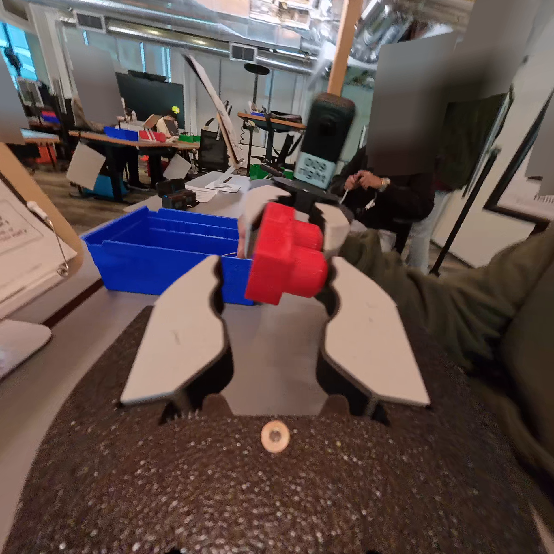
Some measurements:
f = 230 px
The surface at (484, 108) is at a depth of 87.2 cm.
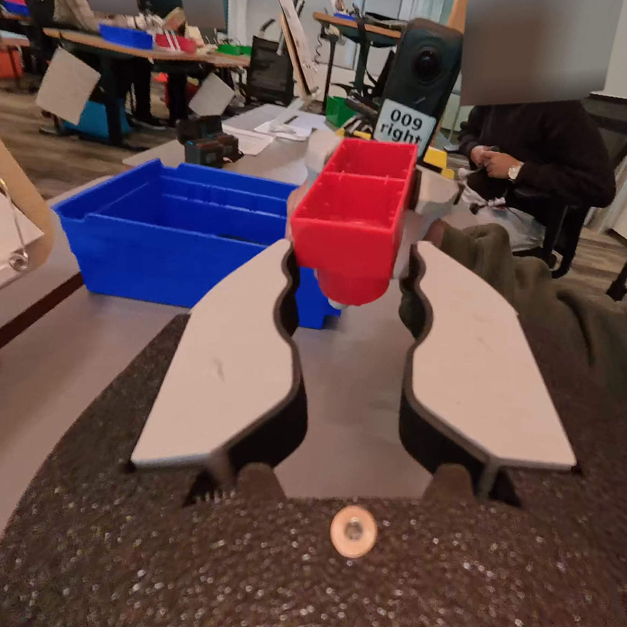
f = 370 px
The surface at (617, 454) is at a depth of 5.9 cm.
